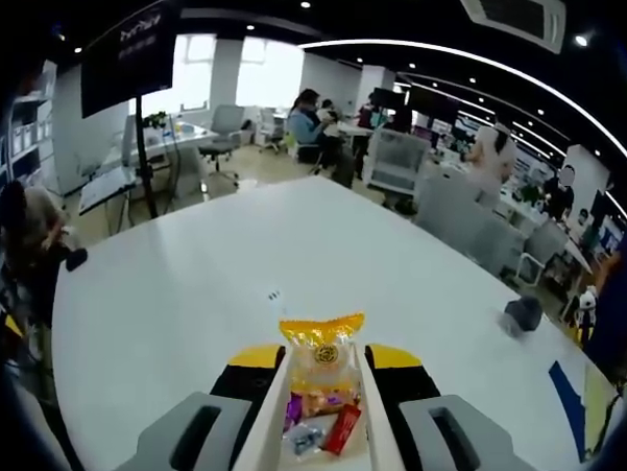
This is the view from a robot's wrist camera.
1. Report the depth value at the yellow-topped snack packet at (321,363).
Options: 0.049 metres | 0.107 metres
0.107 metres
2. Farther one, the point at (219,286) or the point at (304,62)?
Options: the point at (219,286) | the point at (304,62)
the point at (304,62)
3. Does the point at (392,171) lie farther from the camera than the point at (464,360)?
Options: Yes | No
Yes
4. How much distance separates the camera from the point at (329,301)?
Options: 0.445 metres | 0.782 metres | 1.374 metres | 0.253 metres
0.445 metres
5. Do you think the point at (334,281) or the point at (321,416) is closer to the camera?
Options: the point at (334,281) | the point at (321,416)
the point at (321,416)
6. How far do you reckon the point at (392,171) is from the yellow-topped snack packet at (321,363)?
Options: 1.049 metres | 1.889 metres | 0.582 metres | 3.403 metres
1.889 metres
